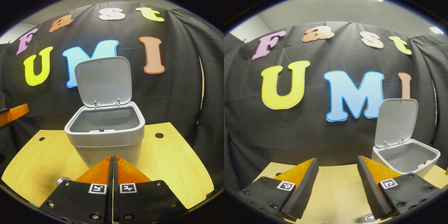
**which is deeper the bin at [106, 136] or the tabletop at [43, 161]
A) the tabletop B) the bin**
A) the tabletop

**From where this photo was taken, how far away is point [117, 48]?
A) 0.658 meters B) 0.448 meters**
B) 0.448 meters

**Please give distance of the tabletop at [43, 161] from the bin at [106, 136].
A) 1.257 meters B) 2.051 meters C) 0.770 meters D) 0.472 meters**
D) 0.472 meters

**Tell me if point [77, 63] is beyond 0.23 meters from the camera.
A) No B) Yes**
B) Yes

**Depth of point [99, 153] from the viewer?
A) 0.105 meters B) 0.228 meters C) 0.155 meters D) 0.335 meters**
B) 0.228 meters

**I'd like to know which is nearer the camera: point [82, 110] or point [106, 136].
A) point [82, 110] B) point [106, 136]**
B) point [106, 136]

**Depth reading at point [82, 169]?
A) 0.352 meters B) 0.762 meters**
A) 0.352 meters

